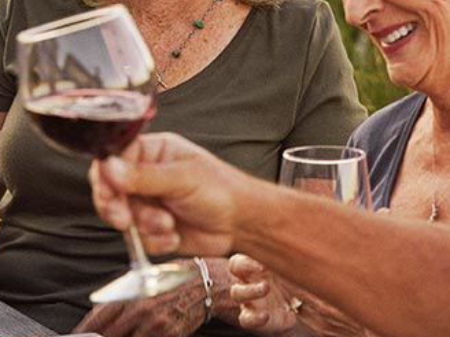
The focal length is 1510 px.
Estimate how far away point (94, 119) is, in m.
1.59
